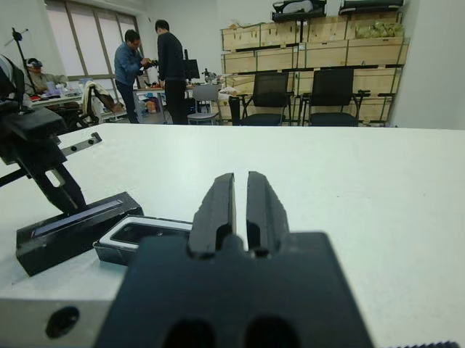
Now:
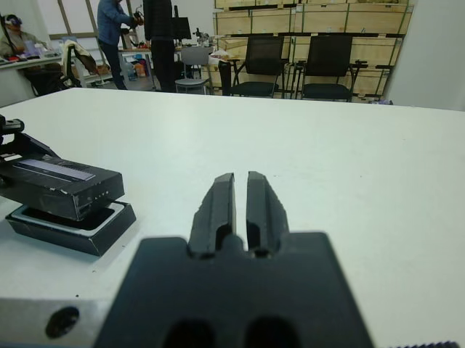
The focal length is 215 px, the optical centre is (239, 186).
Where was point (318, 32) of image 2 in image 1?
[320, 66]
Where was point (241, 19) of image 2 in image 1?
[247, 59]
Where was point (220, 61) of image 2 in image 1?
[230, 96]
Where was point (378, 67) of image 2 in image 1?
[380, 95]
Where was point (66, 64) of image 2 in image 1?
[86, 102]
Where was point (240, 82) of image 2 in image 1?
[249, 114]
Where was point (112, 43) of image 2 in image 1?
[128, 83]
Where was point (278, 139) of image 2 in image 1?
[322, 163]
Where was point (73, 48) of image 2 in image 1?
[93, 88]
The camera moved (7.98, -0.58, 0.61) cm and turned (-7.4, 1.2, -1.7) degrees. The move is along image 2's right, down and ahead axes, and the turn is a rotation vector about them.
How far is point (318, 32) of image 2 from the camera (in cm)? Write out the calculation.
Same point in image 1: (320, 66)
Lens distortion: small
Without the rotation = (320, 66) rotated by (7.4, -1.2, 1.7) degrees = (326, 30)
Disparity in x = 326 - 318 = 8 px, too small to triangulate
Estimated depth: about 219.4 cm
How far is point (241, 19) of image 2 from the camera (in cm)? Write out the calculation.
Same point in image 1: (247, 59)
Lens distortion: small
Without the rotation = (247, 59) rotated by (7.4, -1.2, 1.7) degrees = (248, 19)
Disparity in x = 248 - 241 = 7 px, too small to triangulate
Estimated depth: about 249.9 cm
